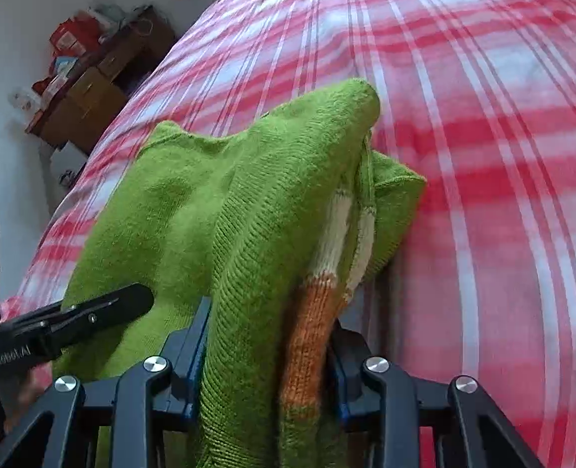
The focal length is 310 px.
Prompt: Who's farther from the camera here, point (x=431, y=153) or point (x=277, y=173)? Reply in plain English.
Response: Of point (x=431, y=153) and point (x=277, y=173), the more distant from the viewpoint is point (x=431, y=153).

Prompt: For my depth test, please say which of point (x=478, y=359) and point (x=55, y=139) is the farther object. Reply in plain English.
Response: Of point (x=478, y=359) and point (x=55, y=139), the more distant from the viewpoint is point (x=55, y=139).

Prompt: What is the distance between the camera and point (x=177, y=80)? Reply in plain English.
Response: The depth of point (x=177, y=80) is 48.9 centimeters.

